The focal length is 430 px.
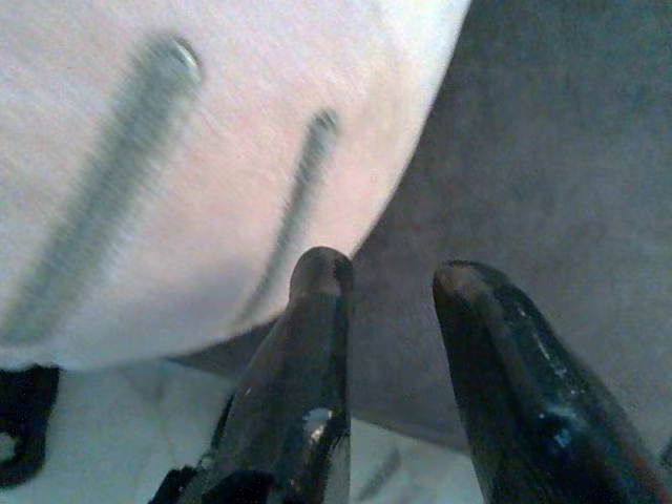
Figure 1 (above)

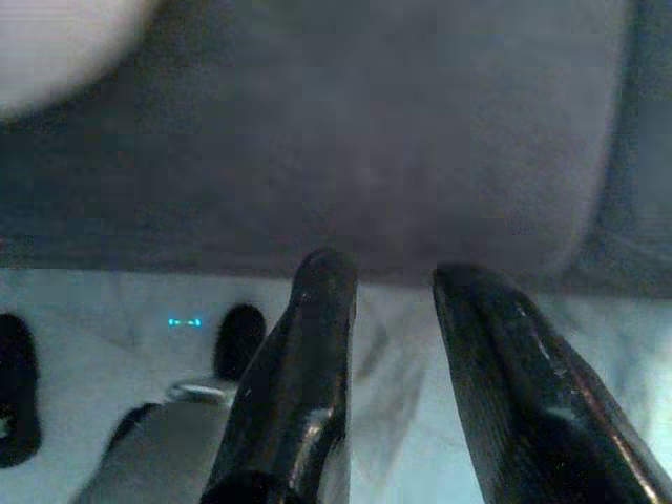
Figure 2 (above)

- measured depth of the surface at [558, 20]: 257 millimeters
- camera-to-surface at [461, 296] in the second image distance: 80 millimeters
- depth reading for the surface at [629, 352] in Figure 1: 294 millimeters
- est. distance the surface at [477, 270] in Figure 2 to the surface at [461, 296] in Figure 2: 11 millimeters
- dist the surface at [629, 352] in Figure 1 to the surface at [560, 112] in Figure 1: 174 millimeters
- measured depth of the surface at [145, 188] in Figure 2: 220 millimeters
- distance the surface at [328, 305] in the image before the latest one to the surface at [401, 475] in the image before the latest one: 743 millimeters
